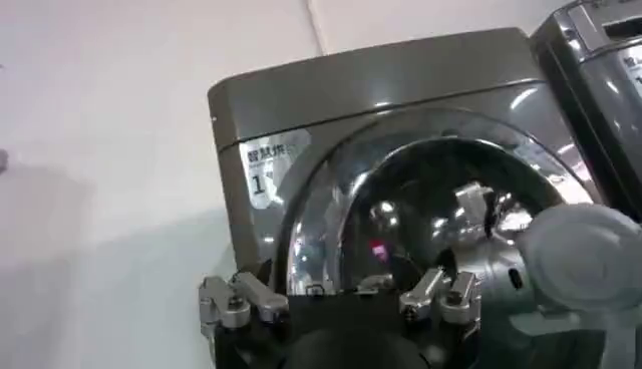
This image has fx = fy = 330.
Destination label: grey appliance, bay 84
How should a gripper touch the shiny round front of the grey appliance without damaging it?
Touch it gently and avoid scraping the glossy surface with the metal fingers.
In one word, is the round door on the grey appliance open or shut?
Shut
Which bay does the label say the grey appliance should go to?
Bay 84
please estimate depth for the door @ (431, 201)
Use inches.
22.1
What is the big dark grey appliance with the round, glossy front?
A front-loading washing machine
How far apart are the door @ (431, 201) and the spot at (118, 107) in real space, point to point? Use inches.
54.5
